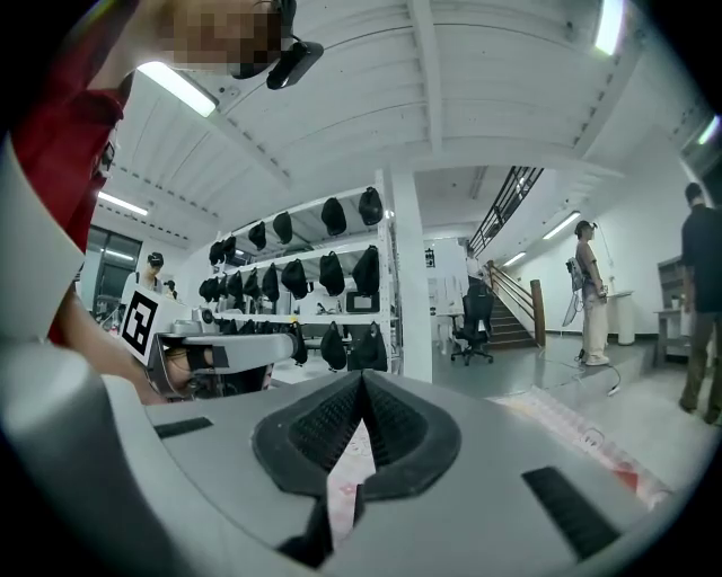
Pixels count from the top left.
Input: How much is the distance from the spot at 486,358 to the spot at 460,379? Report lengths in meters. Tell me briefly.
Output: Just about 0.98 meters.
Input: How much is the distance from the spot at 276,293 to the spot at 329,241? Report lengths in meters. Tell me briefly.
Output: Just about 0.91 meters.
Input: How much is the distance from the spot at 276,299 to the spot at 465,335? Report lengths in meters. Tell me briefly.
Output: Just about 2.53 meters.
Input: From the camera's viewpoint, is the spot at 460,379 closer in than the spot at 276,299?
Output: No
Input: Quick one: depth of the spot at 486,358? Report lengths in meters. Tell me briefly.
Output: The spot at 486,358 sits about 2.28 meters away.
